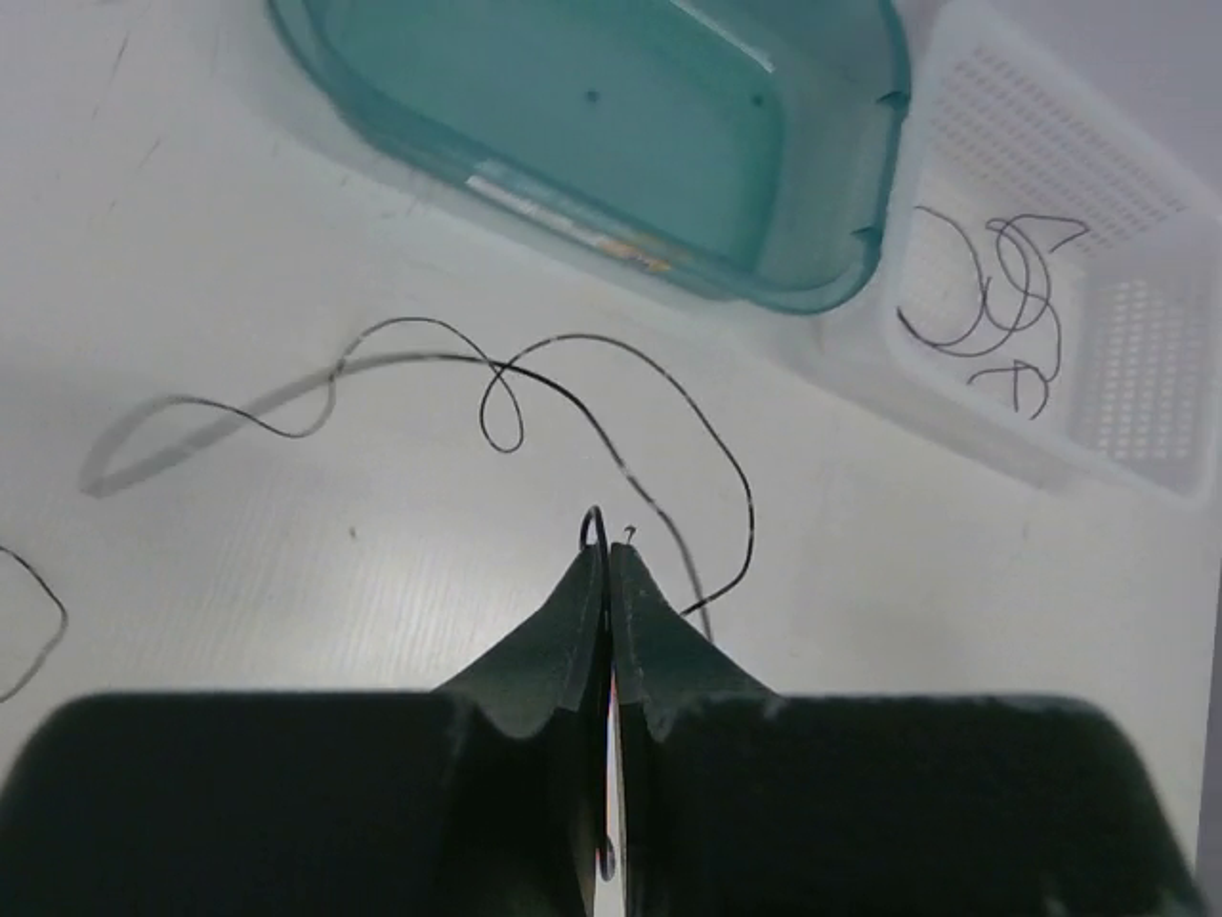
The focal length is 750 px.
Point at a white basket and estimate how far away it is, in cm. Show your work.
Pixel: (1007, 134)
Edge pixels: (993, 464), (1128, 121)
Apparent span = sqrt((1128 - 993)^2 + (464 - 121)^2) = 369 px
True span ≈ 26.7 cm
Depth = focal length * true span / apparent span = 750 * 26.7 / 369 = 54.3 cm
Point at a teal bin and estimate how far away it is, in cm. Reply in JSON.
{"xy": [711, 142], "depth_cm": 51.0}
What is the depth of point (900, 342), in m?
0.43
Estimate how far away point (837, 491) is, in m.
0.53
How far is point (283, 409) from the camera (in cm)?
38.9
